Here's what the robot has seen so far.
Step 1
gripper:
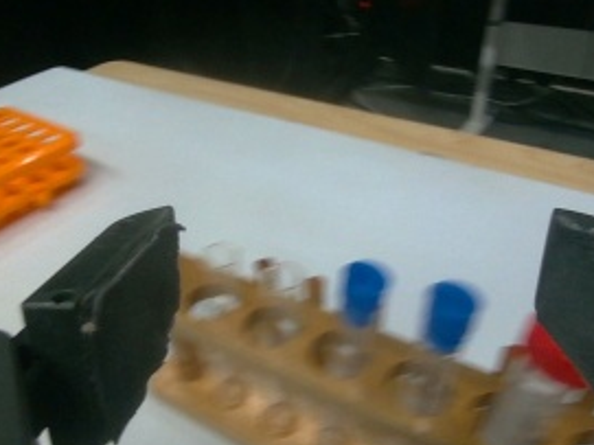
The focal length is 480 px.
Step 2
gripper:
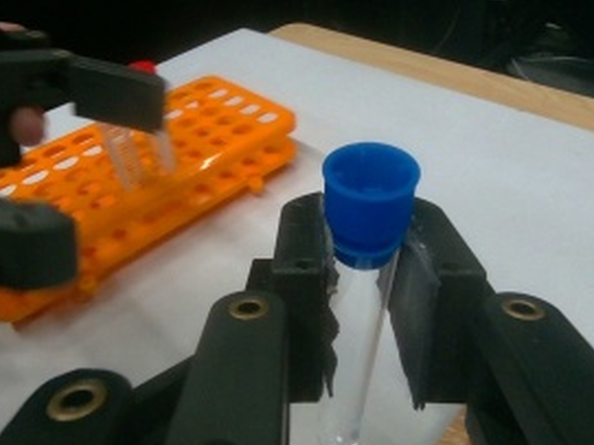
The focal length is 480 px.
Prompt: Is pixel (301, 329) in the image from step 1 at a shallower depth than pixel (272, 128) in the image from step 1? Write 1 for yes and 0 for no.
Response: 1

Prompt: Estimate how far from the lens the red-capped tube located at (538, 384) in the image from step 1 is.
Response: The distance between the lens and the red-capped tube located at (538, 384) in the image from step 1 is 0.124 metres.

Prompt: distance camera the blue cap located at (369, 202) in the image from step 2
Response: The blue cap located at (369, 202) in the image from step 2 is at a depth of 0.065 metres.

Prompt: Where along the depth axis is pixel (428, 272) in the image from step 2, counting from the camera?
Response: From where the picture was taken, pixel (428, 272) in the image from step 2 is about 0.075 metres away.

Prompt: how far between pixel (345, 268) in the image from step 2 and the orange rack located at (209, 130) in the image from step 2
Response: The 3D distance between pixel (345, 268) in the image from step 2 and the orange rack located at (209, 130) in the image from step 2 comes to 0.308 metres.

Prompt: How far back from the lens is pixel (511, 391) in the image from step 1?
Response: The camera sees pixel (511, 391) in the image from step 1 at a depth of 0.139 metres.

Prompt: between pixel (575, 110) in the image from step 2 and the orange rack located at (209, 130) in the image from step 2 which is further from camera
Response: Of pixel (575, 110) in the image from step 2 and the orange rack located at (209, 130) in the image from step 2, the one with the larger depth is pixel (575, 110) in the image from step 2.

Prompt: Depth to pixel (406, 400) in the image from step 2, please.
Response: Pixel (406, 400) in the image from step 2 is at a depth of 0.237 metres.

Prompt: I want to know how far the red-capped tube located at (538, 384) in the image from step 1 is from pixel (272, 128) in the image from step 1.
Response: The distance separating the red-capped tube located at (538, 384) in the image from step 1 and pixel (272, 128) in the image from step 1 is roughly 0.419 metres.

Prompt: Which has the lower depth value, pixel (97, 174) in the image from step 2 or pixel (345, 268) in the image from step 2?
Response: In the depth comparison of pixel (97, 174) in the image from step 2 and pixel (345, 268) in the image from step 2, the closer one is pixel (345, 268) in the image from step 2.

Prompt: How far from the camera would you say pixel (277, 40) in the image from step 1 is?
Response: Seen from the camera, pixel (277, 40) in the image from step 1 lies at a depth of 1.608 metres.

